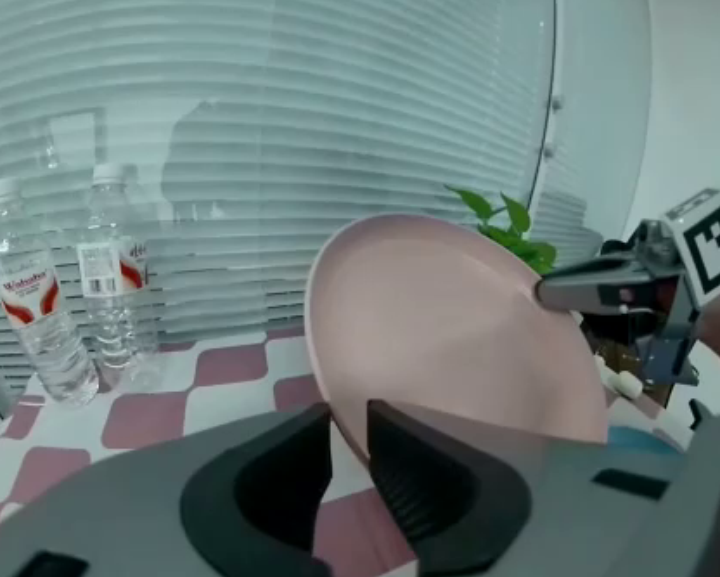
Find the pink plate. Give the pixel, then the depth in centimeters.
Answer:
(456, 338), 17.6 centimetres
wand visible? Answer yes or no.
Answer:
No
